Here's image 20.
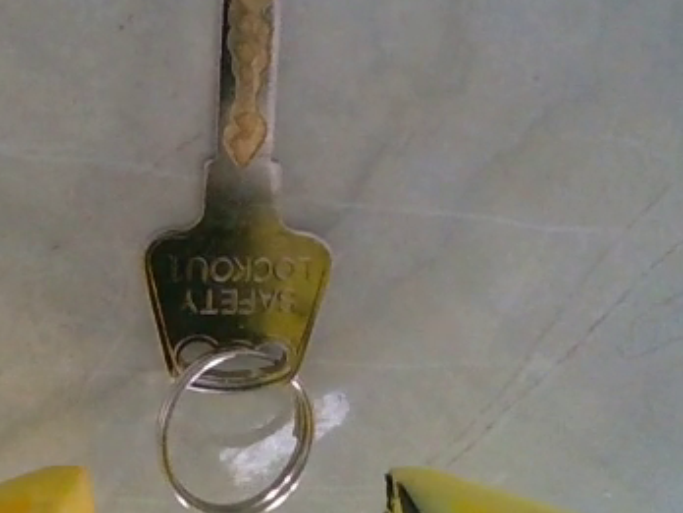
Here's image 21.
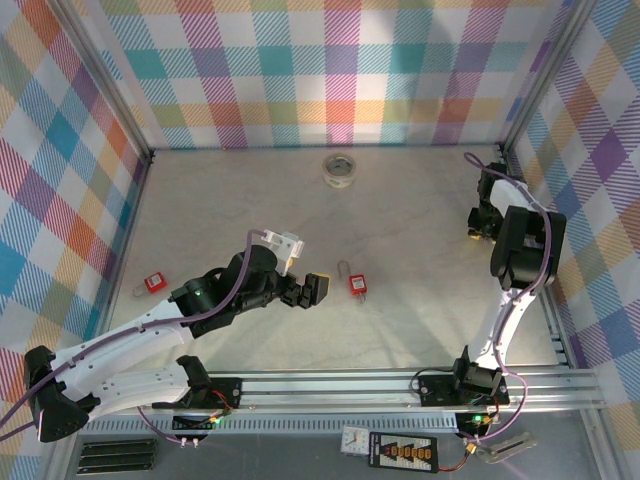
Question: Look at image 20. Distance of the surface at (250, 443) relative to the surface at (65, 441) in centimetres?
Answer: approx 2.6 centimetres

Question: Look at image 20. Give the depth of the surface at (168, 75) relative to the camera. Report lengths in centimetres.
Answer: 8.9 centimetres from the camera.

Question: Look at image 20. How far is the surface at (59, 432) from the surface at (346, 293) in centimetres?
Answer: Around 4.3 centimetres, point to point.

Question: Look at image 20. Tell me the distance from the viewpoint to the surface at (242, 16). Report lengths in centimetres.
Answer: I'd say 9.0 centimetres.

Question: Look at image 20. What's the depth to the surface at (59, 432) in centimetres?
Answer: That's 9.9 centimetres.

